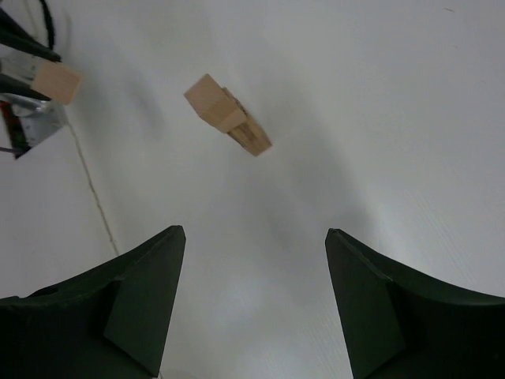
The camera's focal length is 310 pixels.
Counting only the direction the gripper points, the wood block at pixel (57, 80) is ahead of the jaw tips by 17.6 centimeters.
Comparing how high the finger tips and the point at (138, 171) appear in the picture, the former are lower.
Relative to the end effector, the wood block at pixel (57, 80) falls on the left.
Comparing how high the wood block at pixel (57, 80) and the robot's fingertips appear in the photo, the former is higher.
